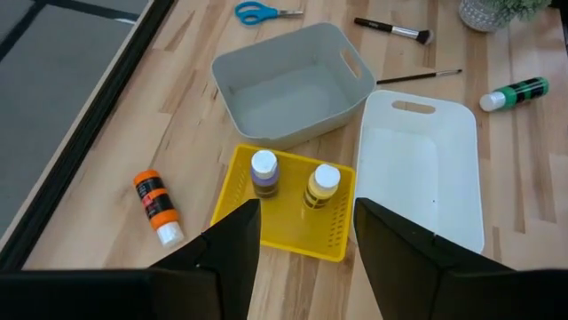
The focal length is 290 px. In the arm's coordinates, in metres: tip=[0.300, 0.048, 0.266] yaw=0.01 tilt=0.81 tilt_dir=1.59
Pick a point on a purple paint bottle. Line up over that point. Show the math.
Purple paint bottle: at (264, 173)
Going straight down, the gripper lands at: (297, 276)
Offset right in the image: about -0.035 m
Offset up in the image: about 0.093 m
Image right, in the arm's axes = (cos(yaw), sin(yaw)) = (cos(0.01), sin(0.01)) = (1.000, 0.010)
Image up, in the arm's axes = (-sin(yaw), cos(yaw)) = (-0.010, 1.000)
Move = offset right * image right + offset up * image up = -0.035 * (1.000, 0.010) + 0.093 * (-0.010, 1.000) = (-0.036, 0.093) m
Target = tip + move = (0.300, 0.048) + (-0.036, 0.093) = (0.264, 0.141) m
Distance to move = sqrt((-0.036)^2 + 0.093^2) = 0.100 m
Lined up to begin with (within 0.02 m)? 0.100 >= 0.02, so no
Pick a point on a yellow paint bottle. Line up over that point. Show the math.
Yellow paint bottle: at (321, 186)
Going straight down, the gripper lands at: (297, 276)
Offset right in the image: about 0.025 m
Offset up in the image: about 0.080 m
Image right, in the arm's axes = (cos(yaw), sin(yaw)) = (cos(0.01), sin(0.01)) = (1.000, 0.010)
Image up, in the arm's axes = (-sin(yaw), cos(yaw)) = (-0.010, 1.000)
Move = offset right * image right + offset up * image up = 0.025 * (1.000, 0.010) + 0.080 * (-0.010, 1.000) = (0.024, 0.080) m
Target = tip + move = (0.300, 0.048) + (0.024, 0.080) = (0.324, 0.128) m
Distance to move = sqrt(0.024^2 + 0.080^2) = 0.084 m
Lined up to begin with (within 0.02 m)? 0.084 >= 0.02, so no
